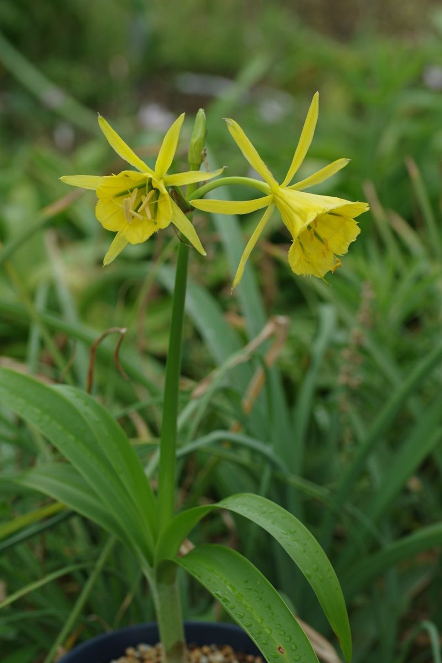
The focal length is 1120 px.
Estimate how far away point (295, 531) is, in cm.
64.3
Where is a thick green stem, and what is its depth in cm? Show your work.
Pixel: (172, 393)
Edge pixels: (160, 530), (182, 242)
Apparent span = sqrt((182 - 160)^2 + (530 - 242)^2) = 289 px
True span ≈ 17.8 cm
Depth = focal length * true span / apparent span = 1120 * 17.8 / 289 = 69.0 cm
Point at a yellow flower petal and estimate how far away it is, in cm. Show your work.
Pixel: (304, 138)
Edge pixels: (285, 185), (319, 93)
Apparent span = sqrt((319 - 285)^2 + (185 - 93)^2) = 98 px
True span ≈ 5.4 cm
Depth = focal length * true span / apparent span = 1120 * 5.4 / 98 = 61.7 cm
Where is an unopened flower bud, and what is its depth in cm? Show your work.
Pixel: (198, 140)
Edge pixels: (193, 169), (202, 108)
Apparent span = sqrt((202 - 193)^2 + (169 - 108)^2) = 62 px
True span ≈ 3.5 cm
Depth = focal length * true span / apparent span = 1120 * 3.5 / 62 = 63.2 cm
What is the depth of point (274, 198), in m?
0.623
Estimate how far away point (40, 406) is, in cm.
73.2
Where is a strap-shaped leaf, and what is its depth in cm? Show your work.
Pixel: (117, 453)
Edge pixels: (72, 387), (154, 531)
Apparent span = sqrt((154 - 72)^2 + (531 - 387)^2) = 166 px
True span ≈ 10.7 cm
Depth = focal length * true span / apparent span = 1120 * 10.7 / 166 = 72.2 cm
